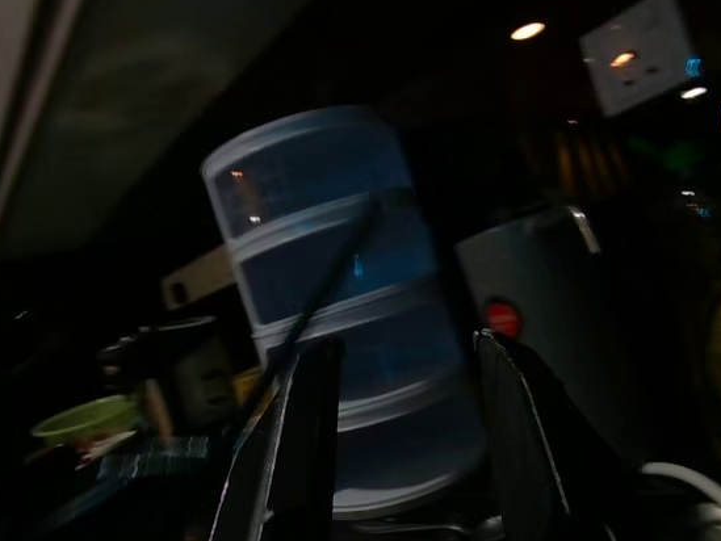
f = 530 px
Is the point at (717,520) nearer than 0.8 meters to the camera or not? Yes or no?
yes
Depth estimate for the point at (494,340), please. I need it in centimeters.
9.7 centimeters
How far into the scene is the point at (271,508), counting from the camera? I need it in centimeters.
6.4 centimeters
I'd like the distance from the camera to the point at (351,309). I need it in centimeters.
52.6 centimeters
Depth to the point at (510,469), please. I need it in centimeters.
8.5 centimeters
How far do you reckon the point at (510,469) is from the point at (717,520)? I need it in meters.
0.413 meters
